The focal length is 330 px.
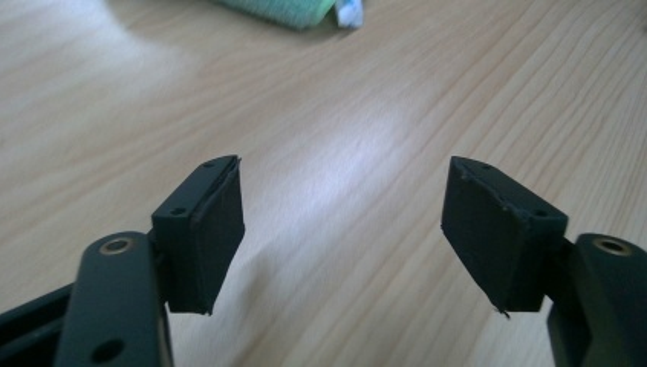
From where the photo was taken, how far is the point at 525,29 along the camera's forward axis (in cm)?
21.7

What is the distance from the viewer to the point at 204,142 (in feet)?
0.524

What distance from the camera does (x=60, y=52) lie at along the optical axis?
178mm

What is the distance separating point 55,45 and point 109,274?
0.600 ft

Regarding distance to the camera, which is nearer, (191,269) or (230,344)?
(191,269)

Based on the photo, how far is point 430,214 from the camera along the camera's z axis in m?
0.152

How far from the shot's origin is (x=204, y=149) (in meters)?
0.158

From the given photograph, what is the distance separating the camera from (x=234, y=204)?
99 millimetres

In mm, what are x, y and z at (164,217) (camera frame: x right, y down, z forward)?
(-34, 7, 71)

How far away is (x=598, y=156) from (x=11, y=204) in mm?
281

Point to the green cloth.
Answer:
[285, 11]

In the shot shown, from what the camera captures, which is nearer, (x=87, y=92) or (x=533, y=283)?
(x=533, y=283)

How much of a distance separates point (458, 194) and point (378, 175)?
0.207 ft

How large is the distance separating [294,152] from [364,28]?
100 millimetres

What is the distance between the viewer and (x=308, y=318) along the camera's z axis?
0.128 metres

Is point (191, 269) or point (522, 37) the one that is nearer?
point (191, 269)

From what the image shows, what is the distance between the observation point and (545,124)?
0.182m

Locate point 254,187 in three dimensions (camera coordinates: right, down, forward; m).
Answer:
(-0.031, 0.002, 0.151)
